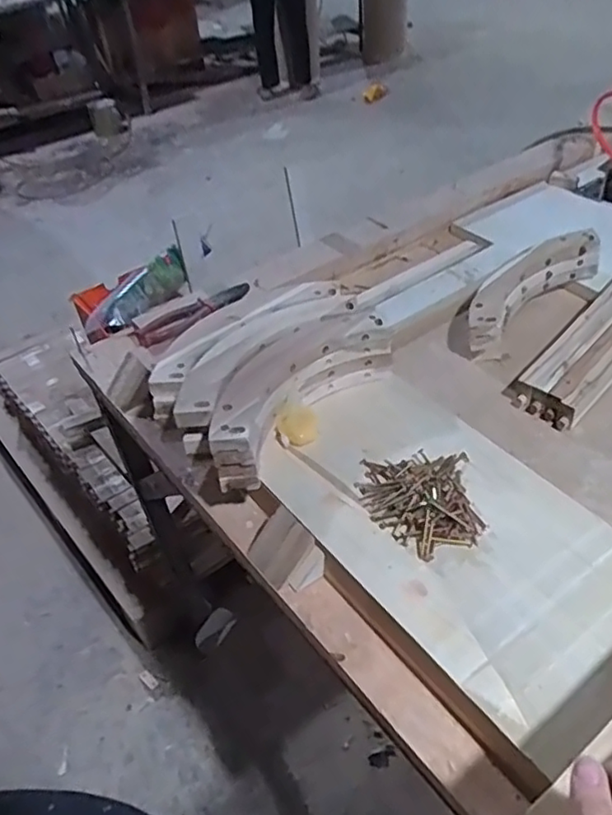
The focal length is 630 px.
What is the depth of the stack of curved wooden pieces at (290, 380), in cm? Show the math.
Edges: (379, 319), (219, 483)
Actual span ~ 26.5 cm
Span in pixels = sqrt((379 - 219)**2 + (483 - 319)**2) = 229 px
Depth = focal length * actual span / span in pixels = 630 * 26.5 / 229 = 72.9 cm
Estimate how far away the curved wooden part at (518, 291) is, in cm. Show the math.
Edges: (468, 328), (598, 237)
Actual span ~ 23.7 cm
Span in pixels = sqrt((598 - 468)**2 + (328 - 237)**2) = 159 px
Depth = focal length * actual span / span in pixels = 630 * 23.7 / 159 = 93.9 cm
